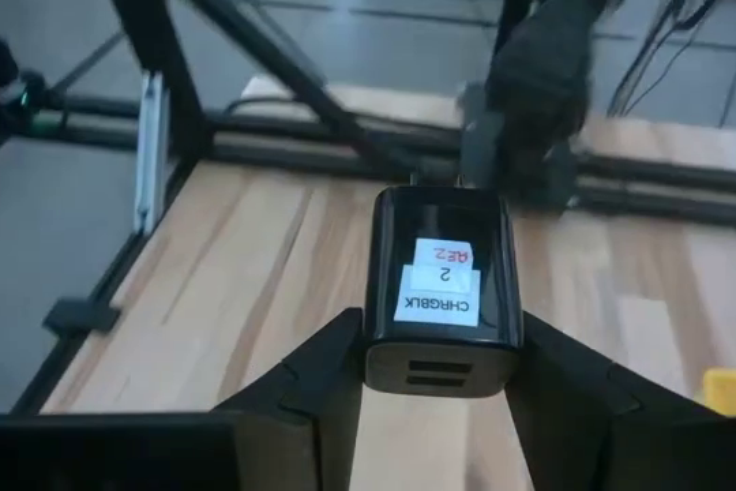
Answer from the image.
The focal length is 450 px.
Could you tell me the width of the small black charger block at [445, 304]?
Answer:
Approx. 0.029 m
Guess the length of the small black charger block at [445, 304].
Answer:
Approx. 0.046 m
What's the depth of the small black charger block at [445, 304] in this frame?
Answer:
Approx. 0.083 m
